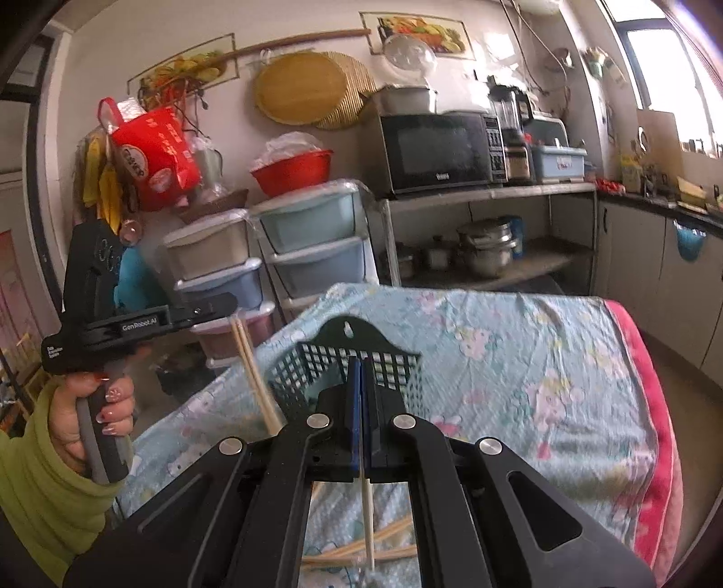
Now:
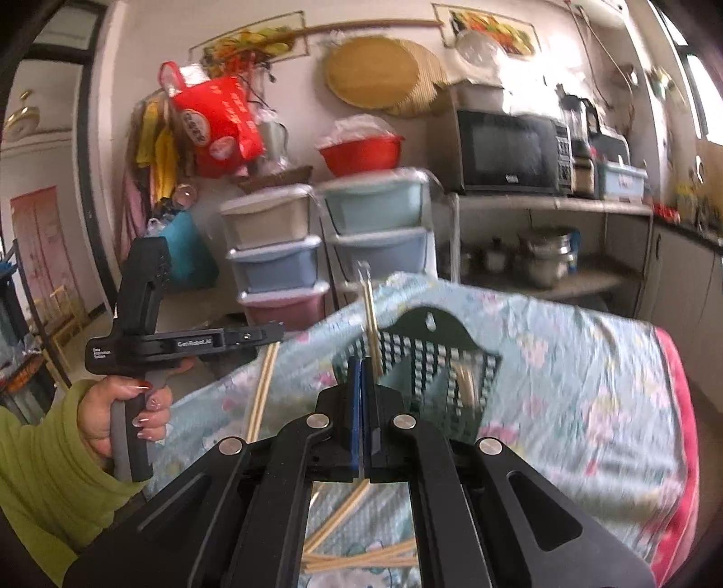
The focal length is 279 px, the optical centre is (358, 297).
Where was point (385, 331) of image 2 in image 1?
[312, 343]
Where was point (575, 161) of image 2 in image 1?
[508, 150]
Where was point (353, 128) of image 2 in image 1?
[282, 147]
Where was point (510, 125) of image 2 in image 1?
[437, 123]
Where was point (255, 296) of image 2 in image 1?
[206, 324]
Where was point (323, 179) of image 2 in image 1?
[258, 201]
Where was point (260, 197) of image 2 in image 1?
[199, 226]
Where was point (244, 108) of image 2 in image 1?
[180, 138]
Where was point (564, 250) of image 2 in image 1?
[505, 238]
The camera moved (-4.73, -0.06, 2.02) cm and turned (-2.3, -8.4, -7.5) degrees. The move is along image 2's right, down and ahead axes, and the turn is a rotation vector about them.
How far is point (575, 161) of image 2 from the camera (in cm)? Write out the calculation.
Match in image 1: (508, 150)
Lens distortion: too large to triangulate
Depth: about 69.1 cm
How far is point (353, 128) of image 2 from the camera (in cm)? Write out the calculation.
Match in image 1: (282, 147)
Lens distortion: too large to triangulate
Depth: about 78.4 cm
